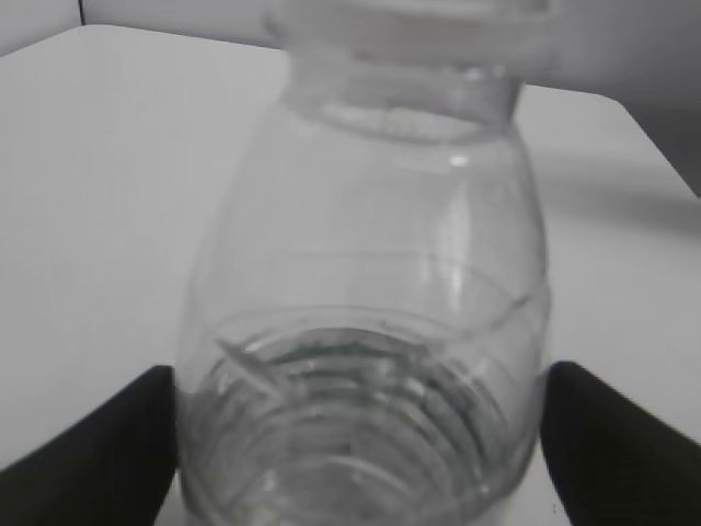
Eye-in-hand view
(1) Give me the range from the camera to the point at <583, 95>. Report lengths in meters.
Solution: 0.565 metres
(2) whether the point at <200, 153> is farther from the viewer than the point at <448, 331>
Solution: Yes
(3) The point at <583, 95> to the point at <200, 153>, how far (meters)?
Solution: 0.407 metres
